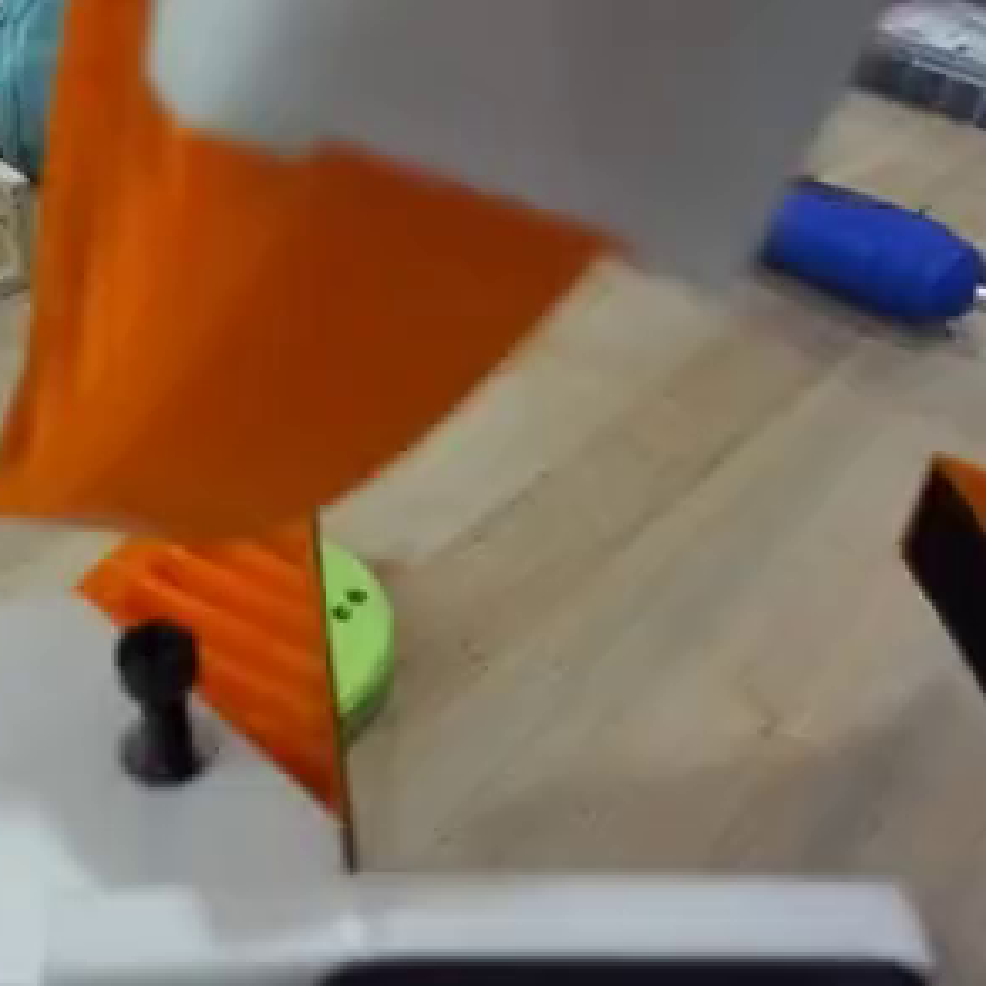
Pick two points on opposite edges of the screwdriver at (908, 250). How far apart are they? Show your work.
True size ≈ 4.7 cm
Opposite edges: (879, 314), (925, 216)
Size in the image = √((925 − 879)² + (314 − 216)²) = 108 px
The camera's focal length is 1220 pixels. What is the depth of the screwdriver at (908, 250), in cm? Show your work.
Distance = focal length × true size / size in the image = 1220 × 4.7 / 108 = 53.1 cm
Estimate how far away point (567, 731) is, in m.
0.366
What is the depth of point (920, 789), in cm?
35.8
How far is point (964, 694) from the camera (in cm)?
38.7
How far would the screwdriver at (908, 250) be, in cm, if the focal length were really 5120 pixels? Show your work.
Distance = focal length × true size / size in the image = 5120 × 4.7 / 108 = 222.8 cm
